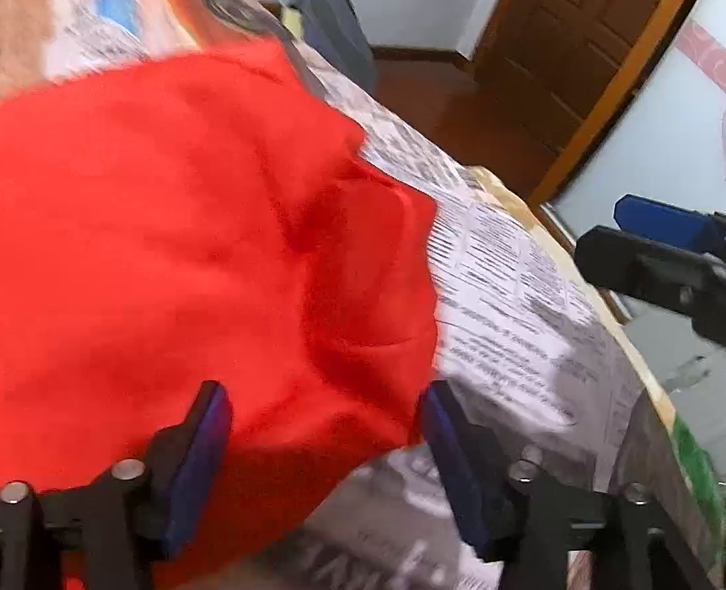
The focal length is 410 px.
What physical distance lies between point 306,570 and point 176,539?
98 mm

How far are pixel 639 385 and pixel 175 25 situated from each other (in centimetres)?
56.6

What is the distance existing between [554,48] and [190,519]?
1.946 meters

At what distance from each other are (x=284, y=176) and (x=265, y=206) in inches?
0.63

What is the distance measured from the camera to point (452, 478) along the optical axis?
0.296 ft

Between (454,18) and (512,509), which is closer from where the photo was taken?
(512,509)

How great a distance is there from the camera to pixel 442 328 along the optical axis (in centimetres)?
25.0

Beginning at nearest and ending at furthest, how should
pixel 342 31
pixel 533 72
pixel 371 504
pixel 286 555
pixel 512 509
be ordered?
pixel 512 509, pixel 286 555, pixel 371 504, pixel 342 31, pixel 533 72

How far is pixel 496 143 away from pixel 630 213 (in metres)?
1.627

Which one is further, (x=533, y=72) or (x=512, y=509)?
(x=533, y=72)

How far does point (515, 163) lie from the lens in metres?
1.520

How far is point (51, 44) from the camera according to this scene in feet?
0.884

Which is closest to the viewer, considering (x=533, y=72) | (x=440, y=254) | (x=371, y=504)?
(x=371, y=504)

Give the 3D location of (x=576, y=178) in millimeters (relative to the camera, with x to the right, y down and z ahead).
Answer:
(647, -343, 1081)

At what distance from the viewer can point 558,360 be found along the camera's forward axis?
0.837 ft

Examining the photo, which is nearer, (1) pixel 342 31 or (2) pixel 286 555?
(2) pixel 286 555

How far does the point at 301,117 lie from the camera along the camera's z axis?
0.582 ft

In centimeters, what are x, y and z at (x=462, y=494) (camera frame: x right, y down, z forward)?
(2.3, 4.4, 8.2)

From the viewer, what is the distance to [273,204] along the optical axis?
169mm

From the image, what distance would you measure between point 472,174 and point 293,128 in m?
0.242

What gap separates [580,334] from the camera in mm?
274

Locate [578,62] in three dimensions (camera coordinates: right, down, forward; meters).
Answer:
(0.934, -0.959, 1.356)

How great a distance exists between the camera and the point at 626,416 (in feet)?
0.794
